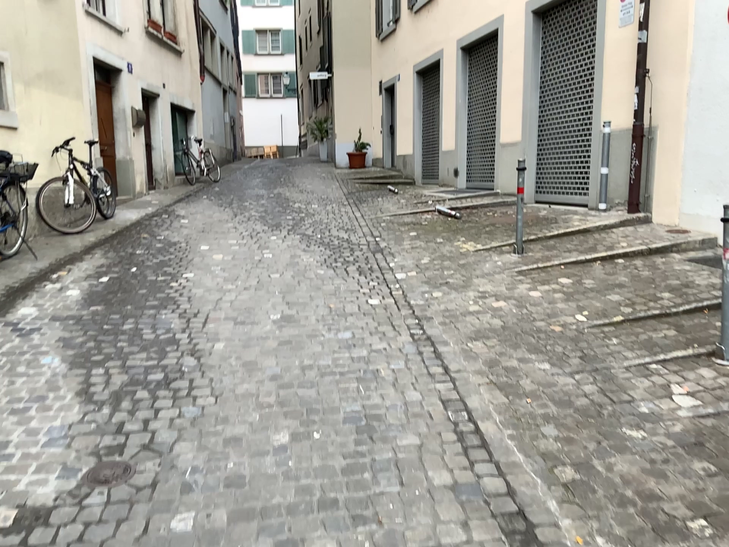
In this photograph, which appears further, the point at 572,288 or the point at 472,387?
the point at 572,288

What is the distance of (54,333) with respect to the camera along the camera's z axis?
3.82 meters

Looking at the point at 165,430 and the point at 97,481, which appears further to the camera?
the point at 165,430

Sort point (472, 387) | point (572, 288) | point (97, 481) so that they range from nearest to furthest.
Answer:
point (97, 481)
point (472, 387)
point (572, 288)

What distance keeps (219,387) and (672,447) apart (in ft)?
6.82

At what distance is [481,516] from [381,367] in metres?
1.27

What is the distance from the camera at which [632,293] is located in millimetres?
4438

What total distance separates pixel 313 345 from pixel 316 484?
1394 mm

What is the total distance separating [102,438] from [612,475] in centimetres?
208

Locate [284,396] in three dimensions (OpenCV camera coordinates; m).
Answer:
(-0.36, 0.60, 2.96)

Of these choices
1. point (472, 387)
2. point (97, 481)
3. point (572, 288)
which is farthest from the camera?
point (572, 288)

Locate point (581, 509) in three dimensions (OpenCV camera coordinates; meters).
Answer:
(0.78, 0.83, 2.13)

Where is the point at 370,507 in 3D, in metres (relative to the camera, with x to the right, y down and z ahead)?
(0.04, 0.82, 2.14)

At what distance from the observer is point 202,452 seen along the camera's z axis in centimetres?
248

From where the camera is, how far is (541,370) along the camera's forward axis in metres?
3.24

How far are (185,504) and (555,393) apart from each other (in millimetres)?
1803

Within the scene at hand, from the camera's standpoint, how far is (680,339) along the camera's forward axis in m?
3.64

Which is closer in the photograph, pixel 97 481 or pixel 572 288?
pixel 97 481

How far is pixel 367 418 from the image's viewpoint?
2.75 meters

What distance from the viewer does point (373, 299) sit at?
450 cm

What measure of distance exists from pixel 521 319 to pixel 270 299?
1.81m

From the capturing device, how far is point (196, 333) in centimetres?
380

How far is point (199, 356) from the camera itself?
3.44 m
